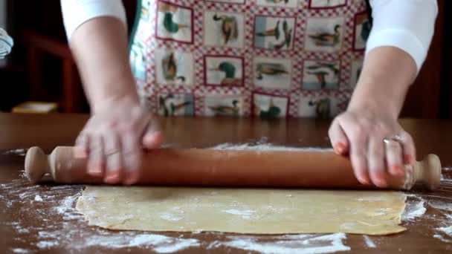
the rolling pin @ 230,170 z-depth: 45.1 inches.
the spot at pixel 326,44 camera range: 63.4 inches.
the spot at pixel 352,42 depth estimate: 63.5 inches.
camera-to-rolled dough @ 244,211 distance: 41.9 inches.
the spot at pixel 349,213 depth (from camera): 41.9 inches.
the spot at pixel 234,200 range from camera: 43.5 inches.
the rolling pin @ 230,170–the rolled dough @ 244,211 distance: 3.7 inches.
